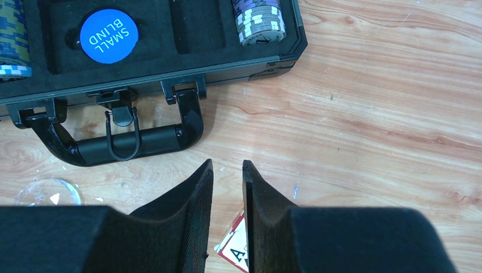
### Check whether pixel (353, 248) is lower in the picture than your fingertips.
yes

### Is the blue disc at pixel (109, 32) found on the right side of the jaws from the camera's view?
no

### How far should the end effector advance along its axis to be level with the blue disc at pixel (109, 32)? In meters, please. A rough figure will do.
0.12

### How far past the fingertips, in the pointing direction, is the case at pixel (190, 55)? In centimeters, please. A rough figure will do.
10

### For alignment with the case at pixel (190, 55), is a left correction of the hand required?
yes

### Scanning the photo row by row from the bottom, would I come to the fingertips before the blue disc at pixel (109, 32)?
yes

